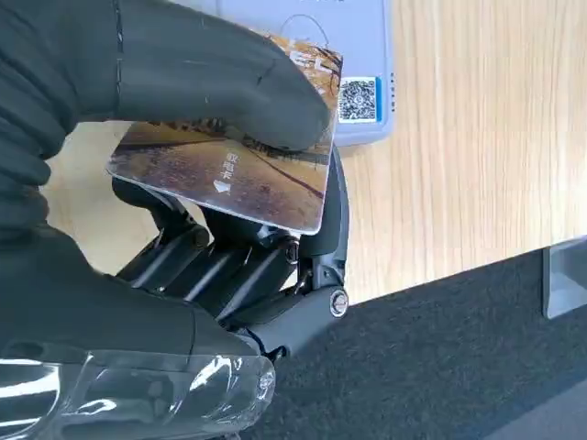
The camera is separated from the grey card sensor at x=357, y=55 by 19.3 cm.
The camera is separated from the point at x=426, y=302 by 109.4 cm.
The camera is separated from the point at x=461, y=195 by 26.0 cm.
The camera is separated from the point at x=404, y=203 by 24.5 cm.
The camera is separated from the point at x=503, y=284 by 120.8 cm.
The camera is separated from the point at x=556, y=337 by 137.2 cm.
